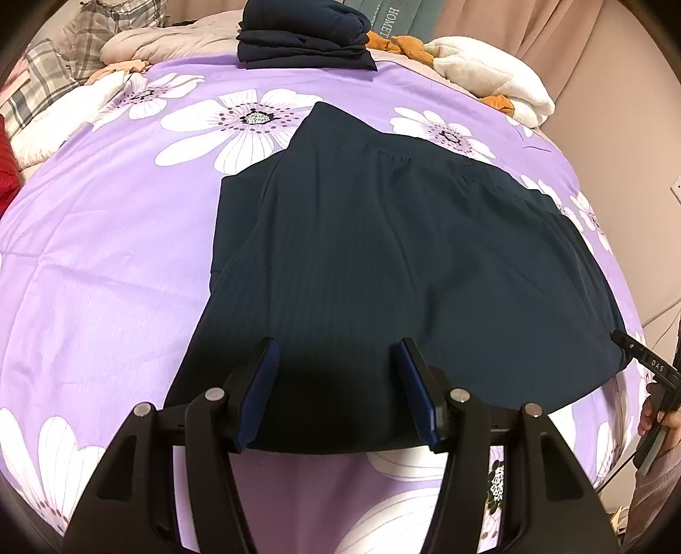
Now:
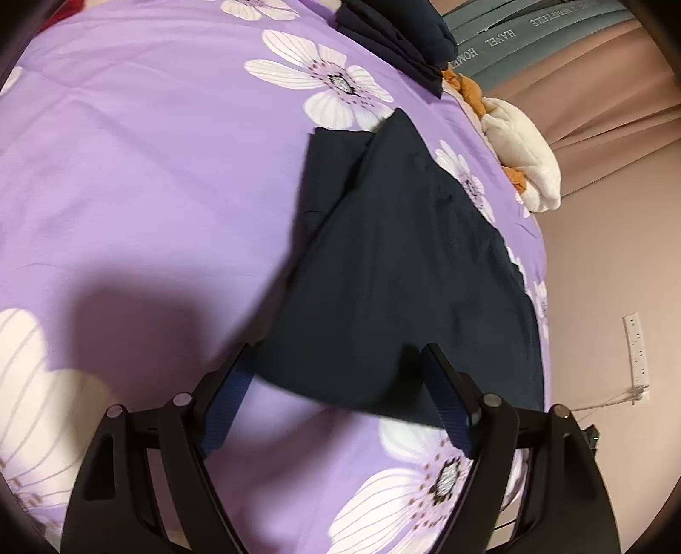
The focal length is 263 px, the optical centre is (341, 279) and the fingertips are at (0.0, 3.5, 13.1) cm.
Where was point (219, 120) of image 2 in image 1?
[140, 225]
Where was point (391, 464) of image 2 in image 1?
[408, 487]
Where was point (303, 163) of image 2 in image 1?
[215, 222]
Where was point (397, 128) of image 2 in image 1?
[311, 125]
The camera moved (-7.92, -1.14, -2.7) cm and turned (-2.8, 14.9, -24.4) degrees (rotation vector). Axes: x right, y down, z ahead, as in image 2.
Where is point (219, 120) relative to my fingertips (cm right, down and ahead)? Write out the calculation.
In image 1: (140, 225)
Lens distortion: too large to triangulate
Depth by eye: about 14.2 cm
Right of the camera: about -8.4 cm
Down from the camera: about -10.9 cm
From the fingertips = (right, down, depth) - fingertips = (-8.4, -10.9, 14.2) - (0.0, 3.5, 13.1) = (-8.4, -14.4, 1.1) cm
Between the fingers? no
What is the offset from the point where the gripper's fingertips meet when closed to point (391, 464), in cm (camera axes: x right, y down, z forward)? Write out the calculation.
In image 1: (408, 487)
Lens distortion: too large to triangulate
Depth by eye: about 14.2 cm
Right of the camera: about 3.4 cm
Down from the camera: about 12.4 cm
From the fingertips = (right, down, depth) - fingertips = (3.4, 12.4, 14.2) - (0.0, 3.5, 13.1) = (3.4, 8.9, 1.1) cm
Between the fingers? no
